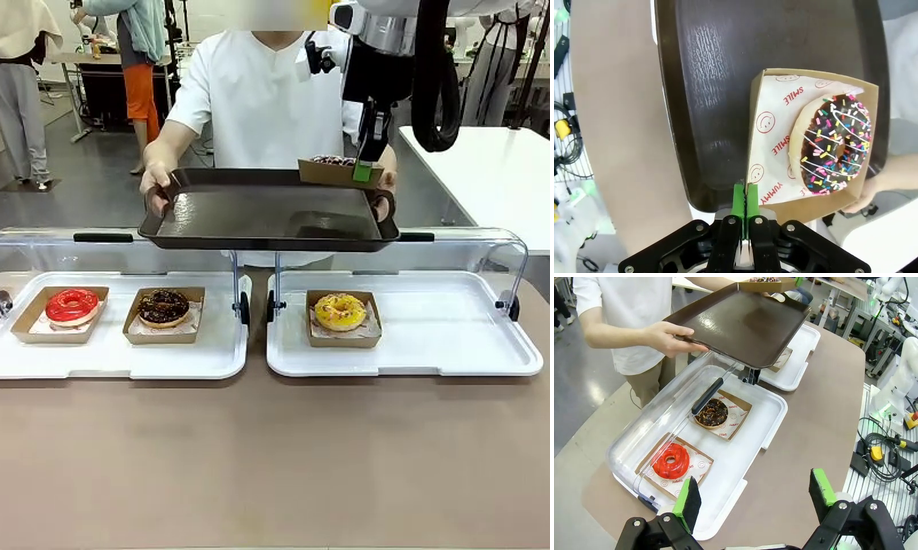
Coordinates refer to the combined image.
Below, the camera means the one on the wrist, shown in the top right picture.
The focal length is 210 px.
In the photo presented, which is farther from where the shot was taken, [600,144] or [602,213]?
[602,213]

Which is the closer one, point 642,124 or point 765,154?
point 765,154

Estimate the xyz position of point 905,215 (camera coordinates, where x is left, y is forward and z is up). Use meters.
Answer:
(-0.748, 0.651, -0.326)

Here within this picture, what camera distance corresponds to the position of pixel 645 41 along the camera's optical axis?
0.386 metres

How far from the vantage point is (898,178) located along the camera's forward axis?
0.285 m

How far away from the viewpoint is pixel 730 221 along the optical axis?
106 millimetres

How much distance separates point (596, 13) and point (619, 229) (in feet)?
1.947

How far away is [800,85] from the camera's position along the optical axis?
150 millimetres

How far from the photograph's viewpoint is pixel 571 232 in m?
0.433

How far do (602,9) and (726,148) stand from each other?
1.521ft

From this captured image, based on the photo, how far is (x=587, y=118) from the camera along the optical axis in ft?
1.352

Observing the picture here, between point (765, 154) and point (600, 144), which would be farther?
point (600, 144)

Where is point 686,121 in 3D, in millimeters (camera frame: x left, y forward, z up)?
(59, 237, 24)

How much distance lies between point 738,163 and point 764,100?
0.441 ft

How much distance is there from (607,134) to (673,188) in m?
0.210

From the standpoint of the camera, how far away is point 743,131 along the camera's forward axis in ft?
0.844

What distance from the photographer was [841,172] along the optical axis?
0.519ft

